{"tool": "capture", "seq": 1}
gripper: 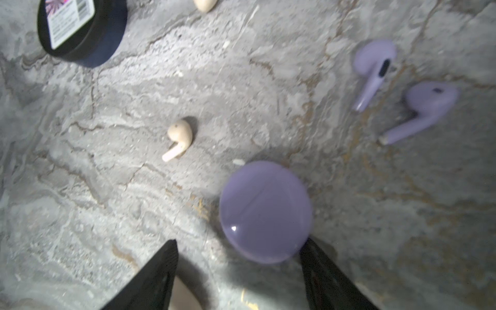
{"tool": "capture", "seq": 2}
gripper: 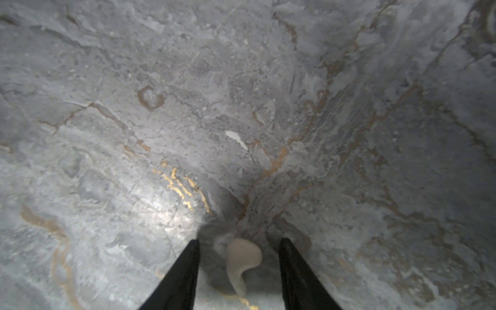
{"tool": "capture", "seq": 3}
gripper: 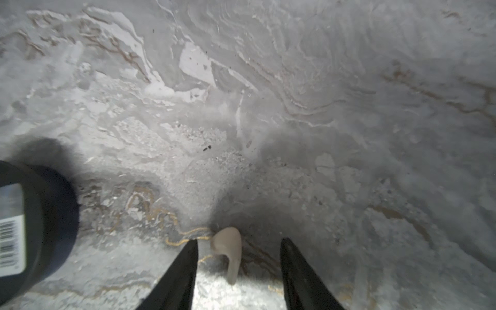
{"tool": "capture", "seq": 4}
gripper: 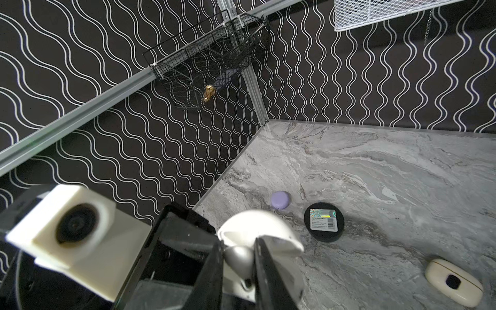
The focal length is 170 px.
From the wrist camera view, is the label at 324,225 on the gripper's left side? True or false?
False
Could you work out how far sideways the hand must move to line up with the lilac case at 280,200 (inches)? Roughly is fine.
right by 4
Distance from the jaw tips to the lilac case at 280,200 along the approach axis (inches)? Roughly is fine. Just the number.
12
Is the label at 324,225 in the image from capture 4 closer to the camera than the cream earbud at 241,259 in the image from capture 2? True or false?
False
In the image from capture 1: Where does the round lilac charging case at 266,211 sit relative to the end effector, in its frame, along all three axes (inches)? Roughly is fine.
right by 0, up by 1, forward by 0
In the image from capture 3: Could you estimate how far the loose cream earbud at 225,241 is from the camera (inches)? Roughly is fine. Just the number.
4
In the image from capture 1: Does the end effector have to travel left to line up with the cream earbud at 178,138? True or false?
True
